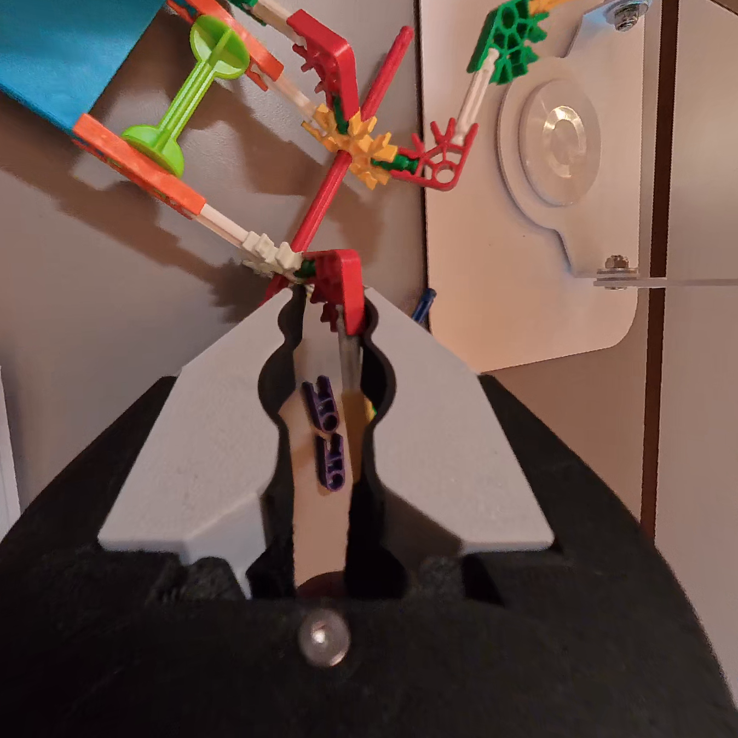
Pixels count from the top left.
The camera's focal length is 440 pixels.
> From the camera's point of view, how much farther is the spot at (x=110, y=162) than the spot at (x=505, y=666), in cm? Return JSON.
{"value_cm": 6.1}
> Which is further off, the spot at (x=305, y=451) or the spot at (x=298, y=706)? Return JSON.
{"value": "spot at (x=305, y=451)"}
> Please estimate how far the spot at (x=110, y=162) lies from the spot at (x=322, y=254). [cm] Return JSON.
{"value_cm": 6.5}
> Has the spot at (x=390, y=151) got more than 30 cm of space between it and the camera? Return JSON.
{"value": false}
